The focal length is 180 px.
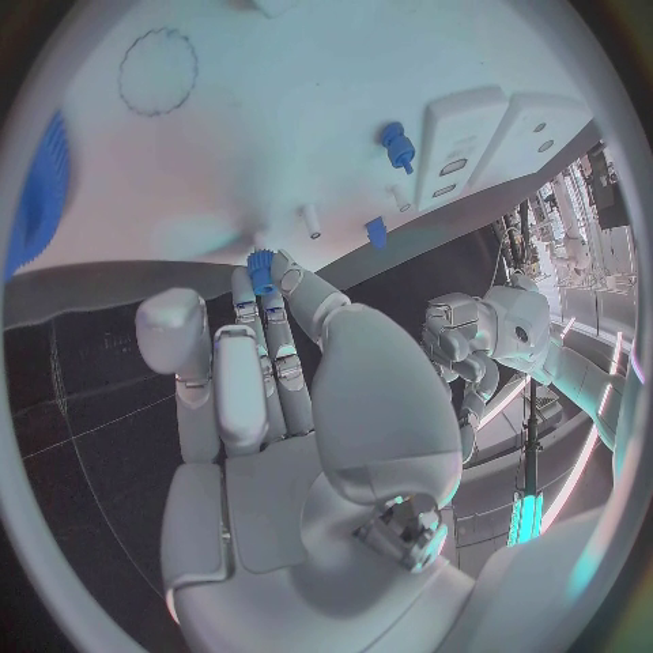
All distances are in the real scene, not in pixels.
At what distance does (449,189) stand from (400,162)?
0.349 ft

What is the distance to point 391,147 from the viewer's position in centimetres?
7.2

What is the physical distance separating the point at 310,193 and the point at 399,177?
2.76 inches

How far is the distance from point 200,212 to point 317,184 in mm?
67

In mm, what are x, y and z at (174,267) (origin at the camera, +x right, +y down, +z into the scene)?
(-105, -34, 105)

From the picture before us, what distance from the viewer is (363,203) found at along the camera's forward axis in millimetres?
138

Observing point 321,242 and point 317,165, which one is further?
point 321,242

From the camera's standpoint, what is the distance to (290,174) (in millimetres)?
82

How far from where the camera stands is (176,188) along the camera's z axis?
55 mm

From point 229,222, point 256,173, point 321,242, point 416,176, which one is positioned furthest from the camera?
point 321,242

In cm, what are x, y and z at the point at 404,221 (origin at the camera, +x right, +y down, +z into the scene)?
(10.9, -10.8, 20.8)

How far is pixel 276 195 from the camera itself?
0.303 ft

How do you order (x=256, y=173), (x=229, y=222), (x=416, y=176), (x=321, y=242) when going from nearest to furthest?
(x=256, y=173) → (x=229, y=222) → (x=416, y=176) → (x=321, y=242)

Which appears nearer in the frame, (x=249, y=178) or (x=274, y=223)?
(x=249, y=178)

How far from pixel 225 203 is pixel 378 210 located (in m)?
0.137

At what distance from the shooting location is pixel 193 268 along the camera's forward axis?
4.81 inches

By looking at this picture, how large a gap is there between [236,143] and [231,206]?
0.035 meters

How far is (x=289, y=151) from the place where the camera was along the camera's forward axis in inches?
2.67

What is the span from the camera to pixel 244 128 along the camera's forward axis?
0.159 feet

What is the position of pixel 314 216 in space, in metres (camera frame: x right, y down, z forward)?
(-0.004, -0.058, 0.114)

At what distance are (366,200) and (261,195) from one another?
0.088 meters

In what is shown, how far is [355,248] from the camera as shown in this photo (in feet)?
0.818

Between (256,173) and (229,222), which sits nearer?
(256,173)
